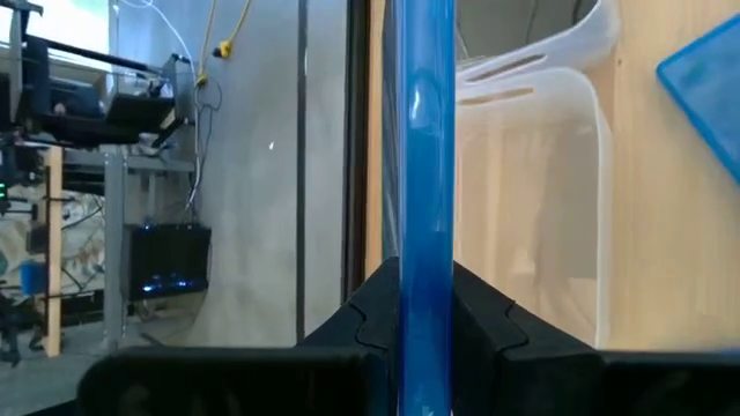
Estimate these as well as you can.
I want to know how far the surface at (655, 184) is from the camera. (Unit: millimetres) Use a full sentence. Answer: The surface at (655, 184) has a depth from the camera of 252 mm.
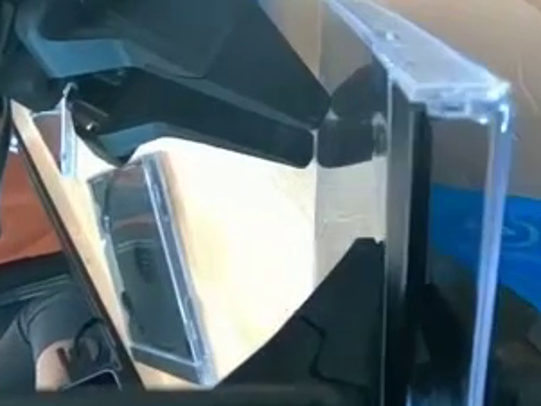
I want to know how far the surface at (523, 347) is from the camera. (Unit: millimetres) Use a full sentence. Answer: The surface at (523, 347) has a depth from the camera of 64 mm.
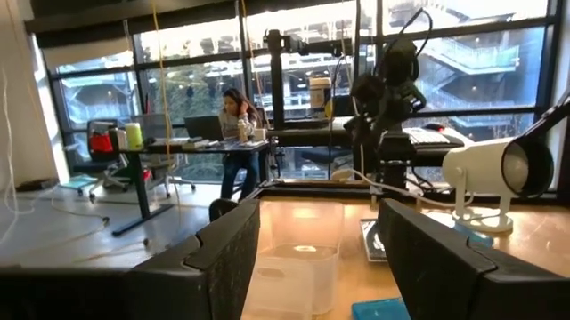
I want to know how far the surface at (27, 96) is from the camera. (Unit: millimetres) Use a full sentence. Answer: The surface at (27, 96) has a depth from the camera of 3832 mm.
